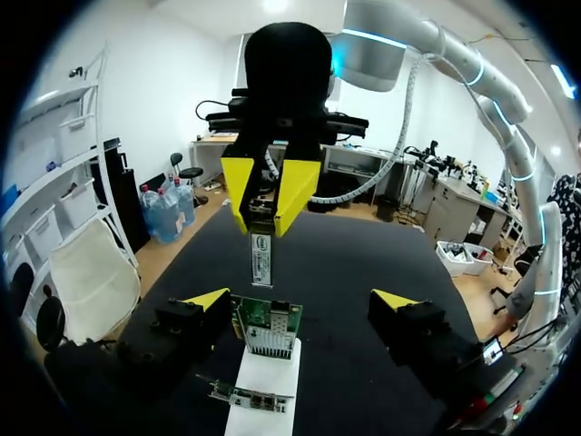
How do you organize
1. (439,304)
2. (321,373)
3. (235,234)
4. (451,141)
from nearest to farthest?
1. (321,373)
2. (439,304)
3. (235,234)
4. (451,141)

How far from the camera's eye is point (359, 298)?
0.33m

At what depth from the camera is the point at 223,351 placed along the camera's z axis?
0.22 m

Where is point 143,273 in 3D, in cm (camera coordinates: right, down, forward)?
(-123.8, 41.1, 110.8)

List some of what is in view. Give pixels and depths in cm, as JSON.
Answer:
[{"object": "metal network port", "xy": [269, 329], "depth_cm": 16.5}]

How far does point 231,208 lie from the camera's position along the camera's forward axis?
58.1 cm

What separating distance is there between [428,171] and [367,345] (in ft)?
7.04

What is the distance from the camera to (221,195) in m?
2.43

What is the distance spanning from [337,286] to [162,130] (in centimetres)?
243.1

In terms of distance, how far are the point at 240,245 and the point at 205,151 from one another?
279.7cm

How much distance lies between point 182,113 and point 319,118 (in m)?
2.66

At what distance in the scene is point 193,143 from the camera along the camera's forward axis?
7.354 feet

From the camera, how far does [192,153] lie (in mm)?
2313

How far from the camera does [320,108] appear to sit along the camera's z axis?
5.42 inches

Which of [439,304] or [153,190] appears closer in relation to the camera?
[439,304]

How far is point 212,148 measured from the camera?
2.76 m

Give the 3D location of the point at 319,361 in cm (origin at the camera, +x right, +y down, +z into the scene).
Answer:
(2.9, 20.2, 22.4)

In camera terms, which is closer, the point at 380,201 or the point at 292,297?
the point at 292,297
